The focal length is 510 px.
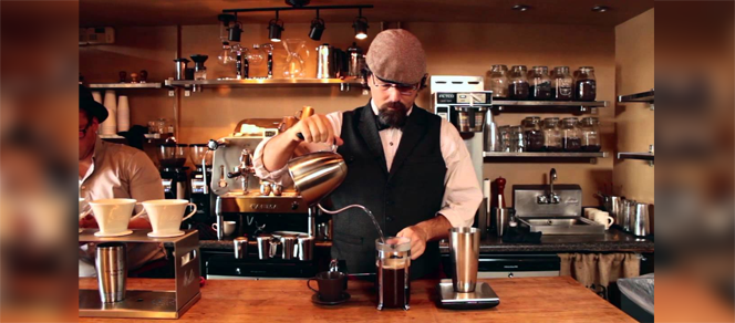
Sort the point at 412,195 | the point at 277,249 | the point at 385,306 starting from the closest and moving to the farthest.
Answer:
the point at 385,306 < the point at 412,195 < the point at 277,249

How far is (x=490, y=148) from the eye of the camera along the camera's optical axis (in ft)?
12.7

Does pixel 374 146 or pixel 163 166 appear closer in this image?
pixel 374 146

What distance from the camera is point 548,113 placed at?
13.8 feet

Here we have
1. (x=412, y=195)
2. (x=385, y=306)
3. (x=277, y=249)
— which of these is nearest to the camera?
(x=385, y=306)

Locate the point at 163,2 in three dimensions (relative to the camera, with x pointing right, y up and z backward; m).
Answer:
(-1.42, 1.11, -3.55)

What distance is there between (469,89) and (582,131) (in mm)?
953

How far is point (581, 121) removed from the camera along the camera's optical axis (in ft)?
12.9

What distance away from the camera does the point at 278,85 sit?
415 cm

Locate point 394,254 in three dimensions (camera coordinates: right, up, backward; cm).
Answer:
(8, -27, -146)

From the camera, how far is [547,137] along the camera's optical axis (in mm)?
3881

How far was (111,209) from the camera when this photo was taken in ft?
4.91

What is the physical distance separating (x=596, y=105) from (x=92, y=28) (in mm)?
4096

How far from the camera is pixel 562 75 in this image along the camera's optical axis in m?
3.93

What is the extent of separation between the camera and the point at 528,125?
12.9 feet

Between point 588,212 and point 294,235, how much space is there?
2279 mm

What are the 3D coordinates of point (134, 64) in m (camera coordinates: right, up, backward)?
(-1.96, 0.82, -4.29)

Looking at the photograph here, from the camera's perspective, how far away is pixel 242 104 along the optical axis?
4250mm

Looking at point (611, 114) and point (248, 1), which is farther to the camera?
point (611, 114)

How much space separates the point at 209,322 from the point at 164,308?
17cm

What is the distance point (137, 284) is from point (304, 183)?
75cm

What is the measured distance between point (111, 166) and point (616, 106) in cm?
377

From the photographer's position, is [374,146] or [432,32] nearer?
[374,146]
